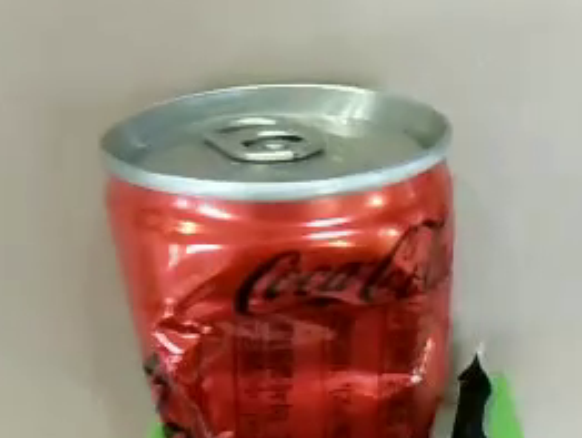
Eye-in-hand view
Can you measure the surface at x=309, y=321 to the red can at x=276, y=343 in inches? approximately 0.2 inches
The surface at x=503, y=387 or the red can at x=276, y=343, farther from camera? the surface at x=503, y=387
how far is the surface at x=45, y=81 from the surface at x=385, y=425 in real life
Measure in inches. approximately 3.2 inches
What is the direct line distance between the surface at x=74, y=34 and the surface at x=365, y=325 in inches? approximately 2.8 inches
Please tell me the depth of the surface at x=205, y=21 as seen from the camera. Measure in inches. approximately 5.3 inches
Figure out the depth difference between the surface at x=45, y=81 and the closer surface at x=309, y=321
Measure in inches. approximately 0.9 inches
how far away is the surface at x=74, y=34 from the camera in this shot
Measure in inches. approximately 5.3 inches
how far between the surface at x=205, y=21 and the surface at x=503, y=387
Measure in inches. approximately 3.3 inches
